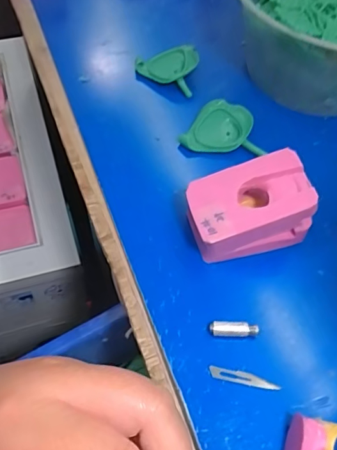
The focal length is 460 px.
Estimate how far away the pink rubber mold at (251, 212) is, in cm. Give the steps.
Edges: (192, 232), (315, 189)
Actual size ≈ 8.1 cm
Apparent size = √((315 − 192)² + (232 − 189)²) = 130 px
Distance from the camera = focal length × actual size / apparent size = 460 × 8.1 / 130 = 28.7 cm
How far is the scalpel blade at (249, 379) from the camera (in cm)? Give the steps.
Edges: (209, 371), (280, 387)
Actual size ≈ 4.0 cm
Apparent size = √((280 − 209)² + (387 − 371)²) = 73 px
Distance from the camera = focal length × actual size / apparent size = 460 × 4.0 / 73 = 25.2 cm
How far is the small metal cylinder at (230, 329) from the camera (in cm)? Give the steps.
Edges: (208, 328), (259, 330)
Actual size ≈ 2.9 cm
Apparent size = √((259 − 208)² + (330 − 328)²) = 51 px
Distance from the camera = focal length × actual size / apparent size = 460 × 2.9 / 51 = 26.2 cm
